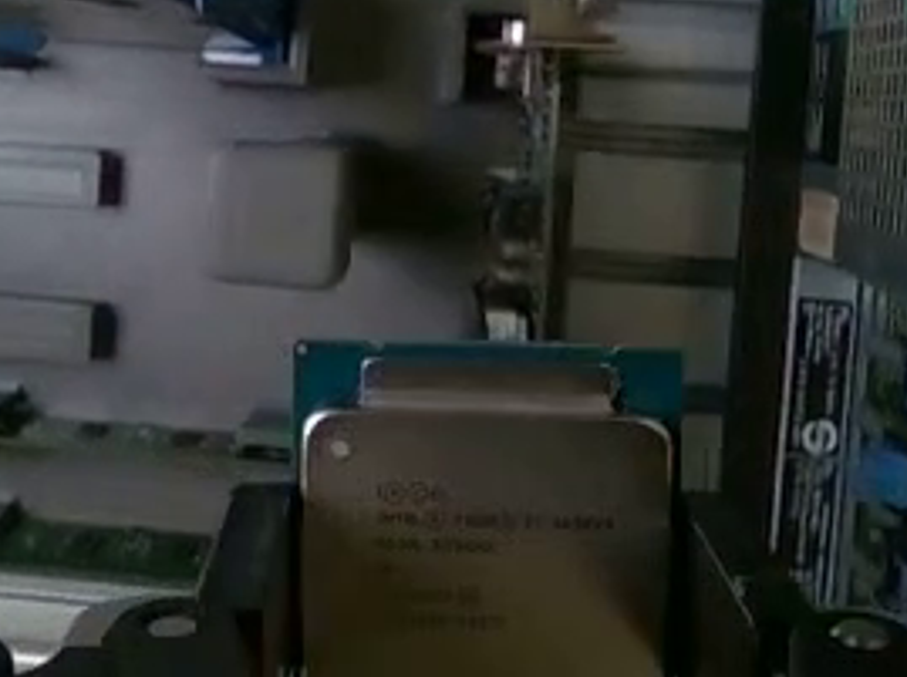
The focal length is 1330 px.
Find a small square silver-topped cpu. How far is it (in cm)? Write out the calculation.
Position in the image: (487, 547)
Opposite edges: (301, 558), (665, 570)
Size in the image = √((665 − 301)² + (570 − 558)²) = 364 px
True size ≈ 3.7 cm
Distance from the camera = focal length × true size ÷ size in the image = 1330 × 3.7 ÷ 364 = 13.5 cm
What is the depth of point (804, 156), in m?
0.372
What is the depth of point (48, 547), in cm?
39.7
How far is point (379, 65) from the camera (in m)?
0.398
